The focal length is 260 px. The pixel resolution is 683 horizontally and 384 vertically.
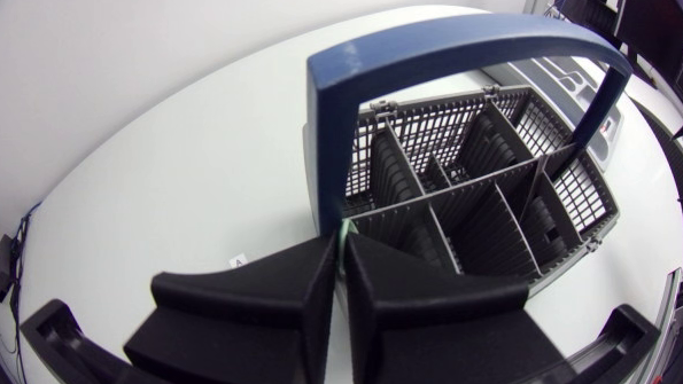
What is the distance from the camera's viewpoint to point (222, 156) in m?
0.313

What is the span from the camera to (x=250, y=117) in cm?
34.6

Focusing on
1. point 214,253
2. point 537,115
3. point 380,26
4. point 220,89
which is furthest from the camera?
point 380,26

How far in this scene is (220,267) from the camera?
0.787ft

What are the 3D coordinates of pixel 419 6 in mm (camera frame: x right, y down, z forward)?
(214, -496, 548)

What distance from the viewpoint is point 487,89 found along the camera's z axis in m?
0.179

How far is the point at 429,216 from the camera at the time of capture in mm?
146

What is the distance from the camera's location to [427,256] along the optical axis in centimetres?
14.7

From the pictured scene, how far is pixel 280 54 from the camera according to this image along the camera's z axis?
431 mm

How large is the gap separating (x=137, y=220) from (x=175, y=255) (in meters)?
0.093

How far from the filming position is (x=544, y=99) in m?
0.176

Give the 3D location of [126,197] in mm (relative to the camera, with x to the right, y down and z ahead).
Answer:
(-316, 16, 288)

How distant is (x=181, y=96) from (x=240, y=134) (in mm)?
195

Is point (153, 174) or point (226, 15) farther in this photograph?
point (226, 15)

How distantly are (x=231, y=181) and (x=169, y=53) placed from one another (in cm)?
30.9

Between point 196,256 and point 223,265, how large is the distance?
36mm

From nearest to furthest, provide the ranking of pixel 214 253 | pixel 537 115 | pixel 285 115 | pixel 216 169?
1. pixel 537 115
2. pixel 214 253
3. pixel 216 169
4. pixel 285 115

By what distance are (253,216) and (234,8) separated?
1.281 feet

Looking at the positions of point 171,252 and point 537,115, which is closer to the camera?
point 537,115

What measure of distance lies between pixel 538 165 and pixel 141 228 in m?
0.421

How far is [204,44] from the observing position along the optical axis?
38.5cm

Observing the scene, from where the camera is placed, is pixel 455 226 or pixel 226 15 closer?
pixel 455 226

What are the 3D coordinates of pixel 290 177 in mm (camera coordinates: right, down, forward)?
(-57, -17, 291)
